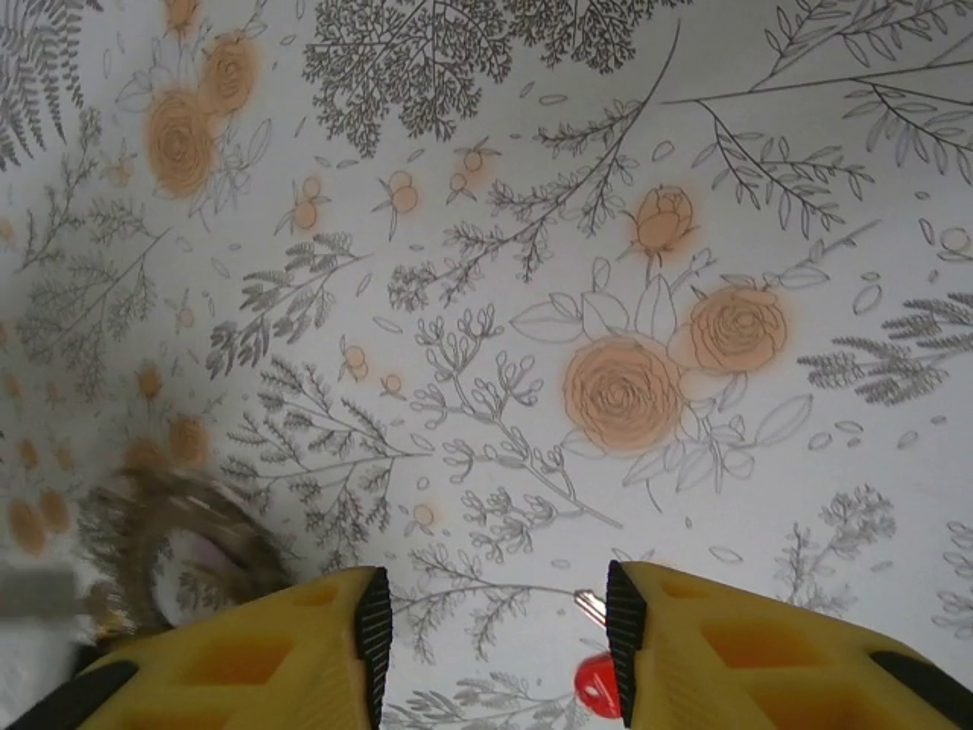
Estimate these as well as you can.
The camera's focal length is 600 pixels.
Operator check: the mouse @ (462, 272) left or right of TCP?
not visible
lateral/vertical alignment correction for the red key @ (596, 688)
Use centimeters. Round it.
4 cm right and 13 cm down
